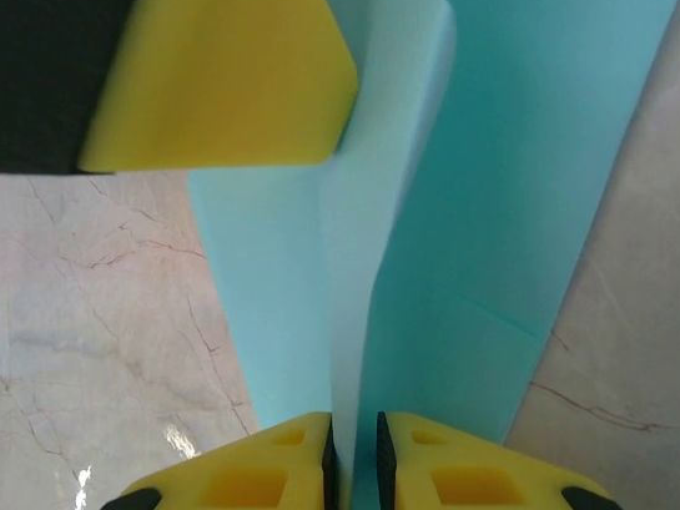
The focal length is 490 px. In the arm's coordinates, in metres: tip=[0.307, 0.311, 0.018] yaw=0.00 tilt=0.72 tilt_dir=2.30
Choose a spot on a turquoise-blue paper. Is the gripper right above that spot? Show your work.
Turquoise-blue paper: at (560, 31)
Going straight down, the gripper lands at: (363, 434)
Gap right in the image ≈ 0.038 m
Gap up in the image ≈ 0.069 m
Image right, in the arm's axes = (cos(yaw), sin(yaw)) = (cos(0.00), sin(0.00)) = (1.000, 0.000)
Image up, in the arm's axes = (-sin(yaw), cos(yaw)) = (0.000, 1.000)
Move = gap right × image right + gap up × image up = 0.038 × (1.000, 0.000) + 0.069 × (0.000, 1.000) = (0.038, 0.069) m
New position = tip + move = (0.307, 0.311) + (0.038, 0.069) = (0.345, 0.380) m
Length of the move = √(0.038² + 0.069²) = 0.079 m
Lined up (within 0.02 m)? 0.079 ≥ 0.02, so no
